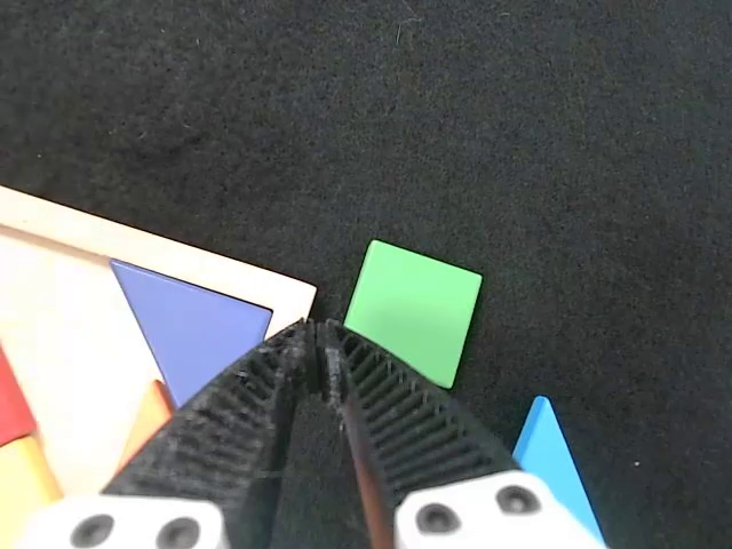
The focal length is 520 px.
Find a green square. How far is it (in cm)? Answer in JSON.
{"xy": [413, 303], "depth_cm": 15.4}
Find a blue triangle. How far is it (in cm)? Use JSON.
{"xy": [197, 328], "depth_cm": 14.8}
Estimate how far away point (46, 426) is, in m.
0.145
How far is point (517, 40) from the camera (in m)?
0.179
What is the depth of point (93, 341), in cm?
14.9
